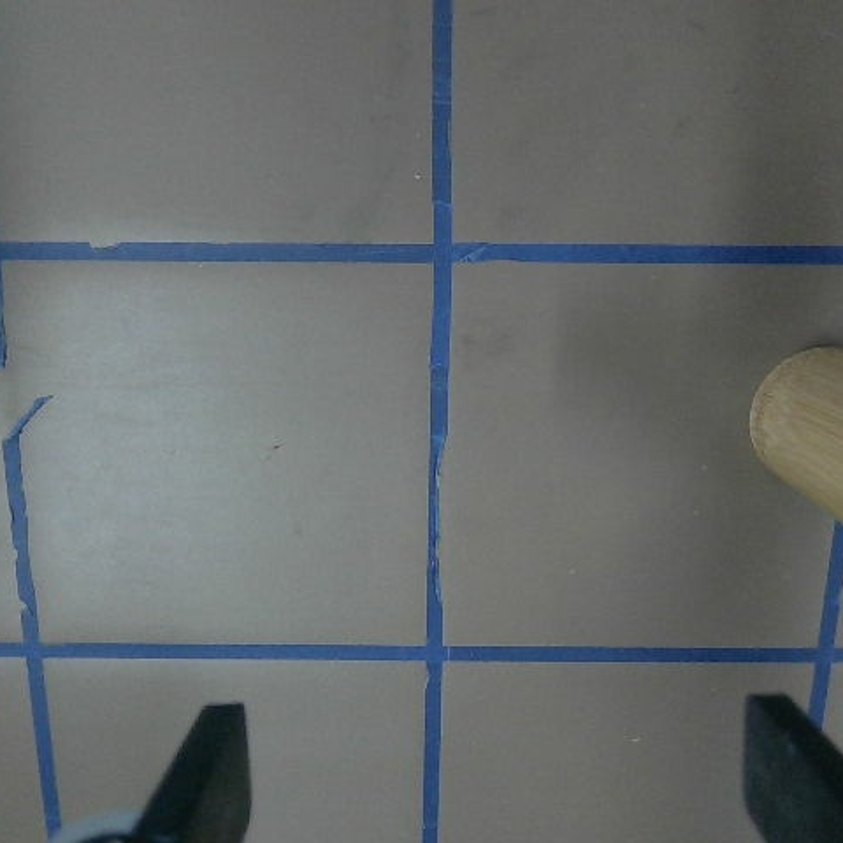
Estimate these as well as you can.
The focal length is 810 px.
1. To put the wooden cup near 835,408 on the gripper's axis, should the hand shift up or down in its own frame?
It's up.
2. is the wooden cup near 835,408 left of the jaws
No
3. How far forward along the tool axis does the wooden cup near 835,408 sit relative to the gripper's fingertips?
8.7 in ahead.
